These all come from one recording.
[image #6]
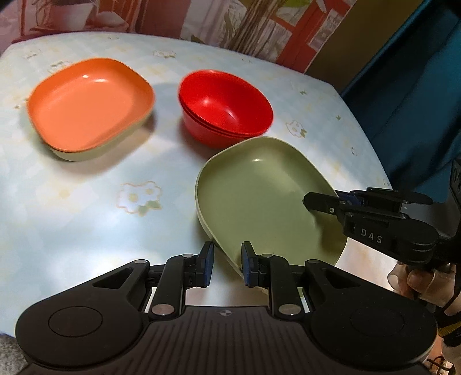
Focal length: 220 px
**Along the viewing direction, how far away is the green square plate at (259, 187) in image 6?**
20.0cm

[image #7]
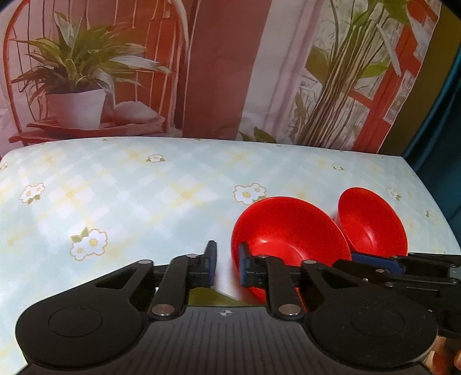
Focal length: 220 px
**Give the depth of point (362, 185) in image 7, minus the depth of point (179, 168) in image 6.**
12.0cm

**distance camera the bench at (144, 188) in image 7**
24.4cm

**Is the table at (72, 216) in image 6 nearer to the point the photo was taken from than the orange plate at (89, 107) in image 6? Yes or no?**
Yes

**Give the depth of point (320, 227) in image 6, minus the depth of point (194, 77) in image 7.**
-11.9cm

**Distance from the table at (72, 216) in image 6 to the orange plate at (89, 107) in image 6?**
12.8cm

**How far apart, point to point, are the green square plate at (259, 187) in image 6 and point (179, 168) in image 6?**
7.8cm

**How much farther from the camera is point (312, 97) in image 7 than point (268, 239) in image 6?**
17.7cm

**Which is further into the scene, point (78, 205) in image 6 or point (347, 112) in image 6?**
Point (347, 112) in image 6

